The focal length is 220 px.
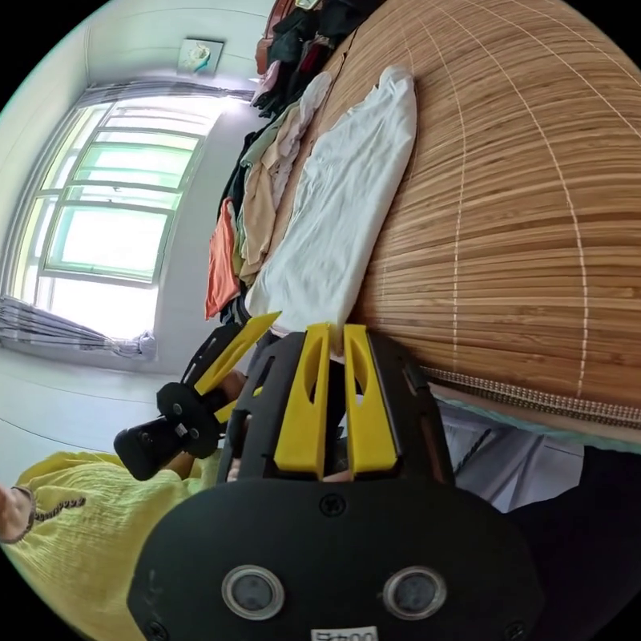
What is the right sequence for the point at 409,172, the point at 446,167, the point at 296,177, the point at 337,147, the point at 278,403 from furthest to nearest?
1. the point at 296,177
2. the point at 337,147
3. the point at 409,172
4. the point at 446,167
5. the point at 278,403

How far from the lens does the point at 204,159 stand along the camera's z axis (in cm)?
184.1

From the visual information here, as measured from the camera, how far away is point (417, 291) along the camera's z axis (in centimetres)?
14.3

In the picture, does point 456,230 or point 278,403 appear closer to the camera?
point 278,403

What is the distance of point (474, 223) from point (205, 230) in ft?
7.68

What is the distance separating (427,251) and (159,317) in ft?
7.68

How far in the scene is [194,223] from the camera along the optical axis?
1.90 metres

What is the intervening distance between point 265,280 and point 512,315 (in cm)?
41.5

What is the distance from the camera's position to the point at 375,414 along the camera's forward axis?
7.1cm

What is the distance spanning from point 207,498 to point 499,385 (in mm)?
131

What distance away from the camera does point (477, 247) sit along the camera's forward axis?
0.10 m

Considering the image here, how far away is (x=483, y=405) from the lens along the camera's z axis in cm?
9.8

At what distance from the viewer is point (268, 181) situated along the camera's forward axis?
73.4 cm

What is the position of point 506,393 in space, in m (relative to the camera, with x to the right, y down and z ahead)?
(0.093, 0.035, 0.084)

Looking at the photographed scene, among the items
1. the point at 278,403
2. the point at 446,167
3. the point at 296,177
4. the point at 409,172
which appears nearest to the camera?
the point at 278,403

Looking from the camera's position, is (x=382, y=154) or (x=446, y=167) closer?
(x=446, y=167)

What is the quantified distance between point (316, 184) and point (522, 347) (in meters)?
0.42

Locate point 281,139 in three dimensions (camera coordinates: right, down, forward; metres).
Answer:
(-0.149, -0.640, 0.648)

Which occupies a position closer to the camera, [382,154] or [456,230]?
[456,230]

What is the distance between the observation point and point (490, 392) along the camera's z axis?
9.4 centimetres

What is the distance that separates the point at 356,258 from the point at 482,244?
0.377 ft

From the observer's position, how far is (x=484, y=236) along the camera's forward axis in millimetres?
102

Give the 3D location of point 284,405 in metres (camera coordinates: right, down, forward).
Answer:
(-0.013, 0.030, 0.075)
